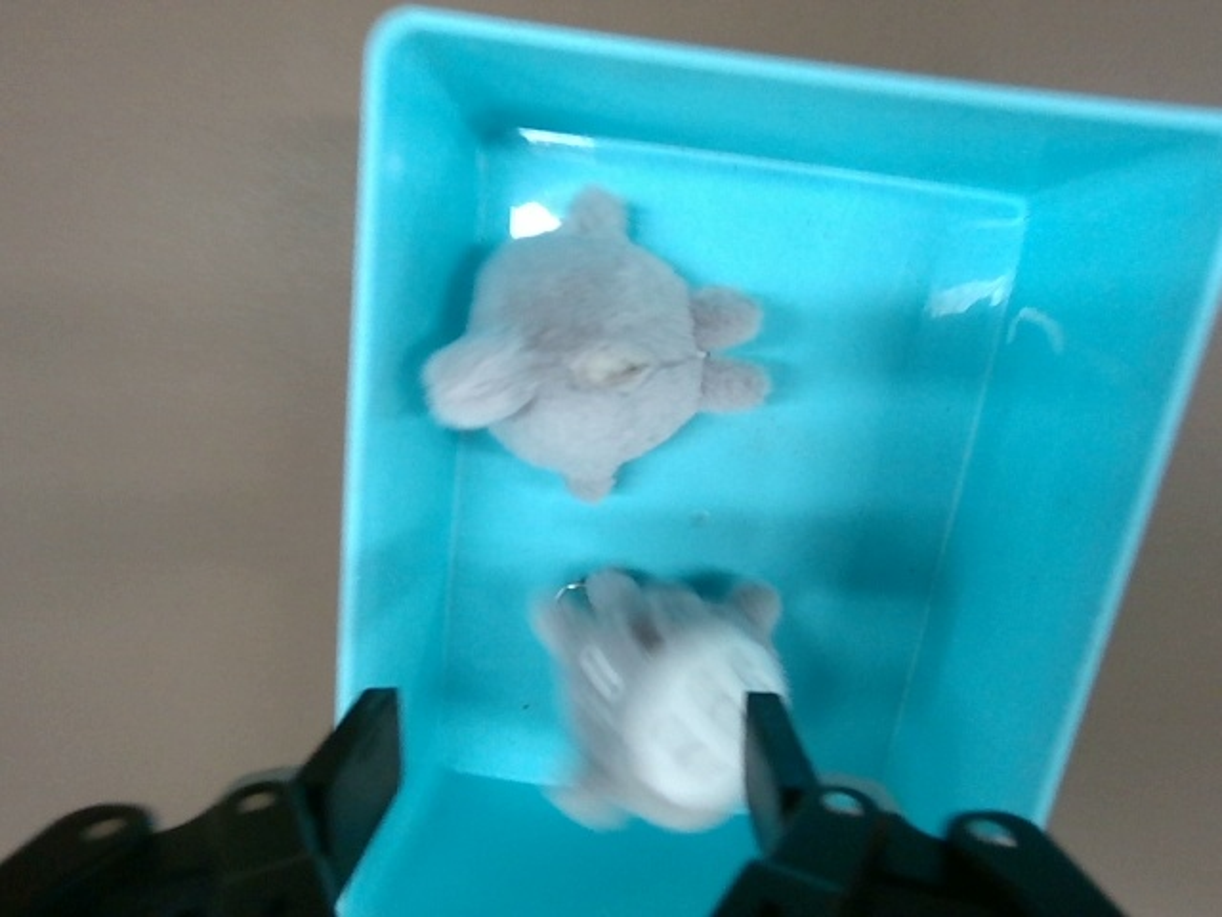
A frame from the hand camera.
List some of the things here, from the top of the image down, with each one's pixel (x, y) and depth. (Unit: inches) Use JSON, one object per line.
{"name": "blue plastic bin", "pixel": [990, 310], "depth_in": 11.9}
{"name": "gray plush toy", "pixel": [581, 350], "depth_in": 10.4}
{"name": "gray plush toy", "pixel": [657, 677], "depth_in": 10.2}

